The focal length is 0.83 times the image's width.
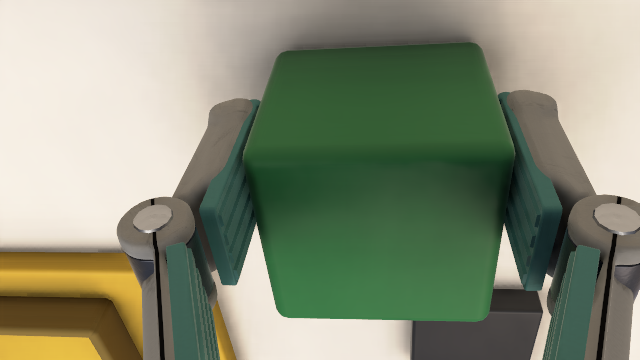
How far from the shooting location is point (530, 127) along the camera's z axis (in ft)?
0.388

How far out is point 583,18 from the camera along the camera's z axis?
0.476 ft

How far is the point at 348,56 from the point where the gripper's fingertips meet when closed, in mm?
33

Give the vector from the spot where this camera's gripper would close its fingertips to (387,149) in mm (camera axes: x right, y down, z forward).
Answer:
(0, -1, -22)

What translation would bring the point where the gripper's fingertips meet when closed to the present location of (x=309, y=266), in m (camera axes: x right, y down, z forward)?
(-0.017, 0.028, 0.001)

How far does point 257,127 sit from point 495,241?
6.2 cm

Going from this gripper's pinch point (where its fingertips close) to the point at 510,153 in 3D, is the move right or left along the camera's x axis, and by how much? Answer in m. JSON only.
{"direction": "right", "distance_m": 0.025}

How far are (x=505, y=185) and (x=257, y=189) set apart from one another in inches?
2.16

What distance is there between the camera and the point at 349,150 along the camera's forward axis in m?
0.115

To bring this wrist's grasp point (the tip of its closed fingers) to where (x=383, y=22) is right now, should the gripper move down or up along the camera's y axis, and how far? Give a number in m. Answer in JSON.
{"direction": "up", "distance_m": 0.039}

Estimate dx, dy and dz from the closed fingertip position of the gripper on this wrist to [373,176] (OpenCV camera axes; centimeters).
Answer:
(-0.3, 0.5, -1.9)

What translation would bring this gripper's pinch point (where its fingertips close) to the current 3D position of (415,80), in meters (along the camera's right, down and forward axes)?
(0.010, -0.020, -0.001)

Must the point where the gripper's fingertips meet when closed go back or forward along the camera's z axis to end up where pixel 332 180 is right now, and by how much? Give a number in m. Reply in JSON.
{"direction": "back", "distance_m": 0.017}

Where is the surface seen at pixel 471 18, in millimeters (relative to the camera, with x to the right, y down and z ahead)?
(42, -45, 148)

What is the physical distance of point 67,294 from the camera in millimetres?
226

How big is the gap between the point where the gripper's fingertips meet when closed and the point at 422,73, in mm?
25

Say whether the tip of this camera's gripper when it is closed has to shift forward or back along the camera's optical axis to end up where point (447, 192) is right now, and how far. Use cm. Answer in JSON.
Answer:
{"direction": "back", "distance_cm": 1.8}

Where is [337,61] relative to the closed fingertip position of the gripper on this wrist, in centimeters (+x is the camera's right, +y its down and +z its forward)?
(-1.0, -2.7, 1.1)

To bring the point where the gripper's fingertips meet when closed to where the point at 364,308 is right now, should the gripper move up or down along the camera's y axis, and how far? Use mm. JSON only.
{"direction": "down", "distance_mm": 40}

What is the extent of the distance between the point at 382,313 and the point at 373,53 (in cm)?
7.2
